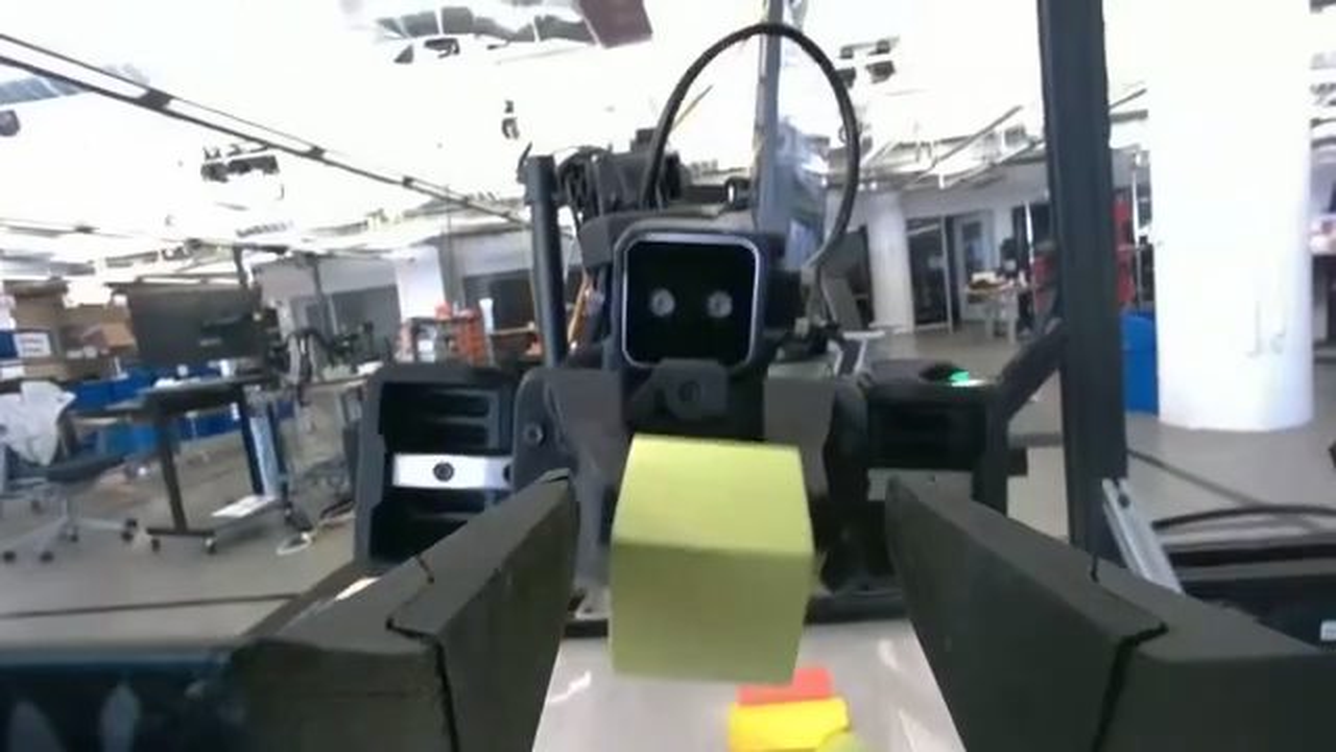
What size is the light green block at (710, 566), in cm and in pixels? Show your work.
Actual size: about 4.6 cm
Edges: (702, 677), (721, 442)
Apparent size = sqrt((721 - 702)^2 + (677 - 442)^2) = 236 px
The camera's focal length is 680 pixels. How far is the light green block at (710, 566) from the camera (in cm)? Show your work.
Distance from the camera = focal length * actual size / apparent size = 680 * 4.6 / 236 = 13.3 cm
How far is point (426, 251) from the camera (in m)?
5.206
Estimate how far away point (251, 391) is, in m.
4.341
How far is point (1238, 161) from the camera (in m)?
3.426
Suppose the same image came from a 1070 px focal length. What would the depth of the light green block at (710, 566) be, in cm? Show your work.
Distance from the camera = focal length * actual size / apparent size = 1070 * 4.6 / 236 = 20.9 cm
